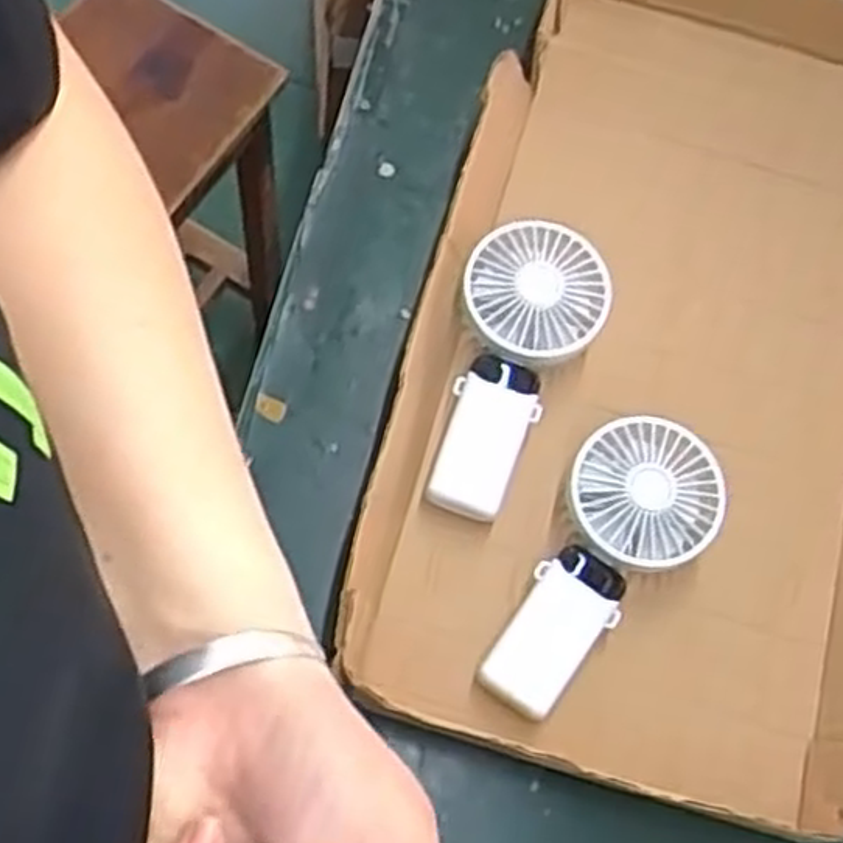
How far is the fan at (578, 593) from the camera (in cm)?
60.8
